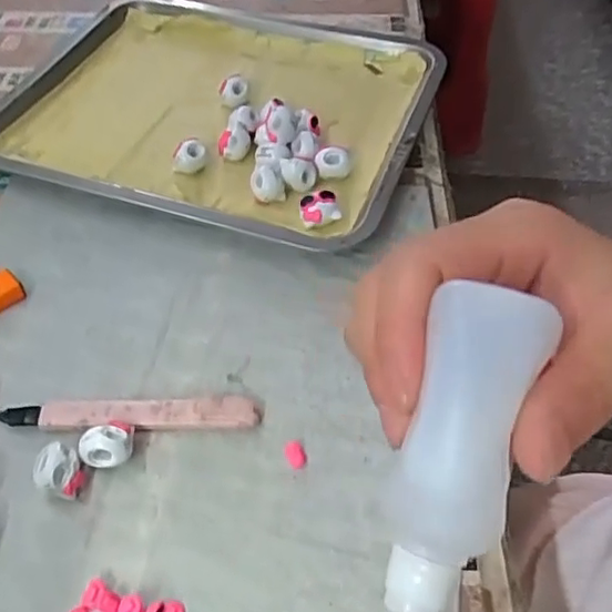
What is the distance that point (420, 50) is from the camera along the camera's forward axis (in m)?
0.567

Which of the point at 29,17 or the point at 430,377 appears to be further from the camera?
the point at 29,17

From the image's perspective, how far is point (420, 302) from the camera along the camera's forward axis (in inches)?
6.53

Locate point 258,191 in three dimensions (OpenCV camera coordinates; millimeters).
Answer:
(-32, -78, 455)

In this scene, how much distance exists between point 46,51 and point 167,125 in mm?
193

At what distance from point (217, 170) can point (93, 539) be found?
278 mm

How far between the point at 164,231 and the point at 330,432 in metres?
0.190

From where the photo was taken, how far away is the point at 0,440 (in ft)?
1.108

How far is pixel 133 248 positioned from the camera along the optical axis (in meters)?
0.437

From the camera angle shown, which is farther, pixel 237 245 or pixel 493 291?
pixel 237 245

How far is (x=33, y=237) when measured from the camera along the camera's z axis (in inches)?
17.58

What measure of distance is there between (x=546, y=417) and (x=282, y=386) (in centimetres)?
22.6

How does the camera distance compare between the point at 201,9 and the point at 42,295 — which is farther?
the point at 201,9

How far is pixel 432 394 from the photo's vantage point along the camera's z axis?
15.5 centimetres

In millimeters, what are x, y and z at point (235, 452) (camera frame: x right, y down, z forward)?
(-36, 75, 340)

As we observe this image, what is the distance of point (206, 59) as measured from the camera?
1.953 ft

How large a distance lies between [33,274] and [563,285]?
1.131 ft

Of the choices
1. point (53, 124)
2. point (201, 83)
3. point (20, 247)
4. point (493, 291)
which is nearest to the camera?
point (493, 291)

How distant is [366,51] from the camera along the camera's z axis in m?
0.591

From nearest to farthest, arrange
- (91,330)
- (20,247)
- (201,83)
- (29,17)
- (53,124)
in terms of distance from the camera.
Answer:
(91,330) < (20,247) < (53,124) < (201,83) < (29,17)

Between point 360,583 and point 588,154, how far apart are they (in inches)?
71.77

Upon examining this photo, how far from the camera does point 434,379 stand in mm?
156

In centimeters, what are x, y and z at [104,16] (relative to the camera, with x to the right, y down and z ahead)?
(-18.6, -26.8, 61.0)
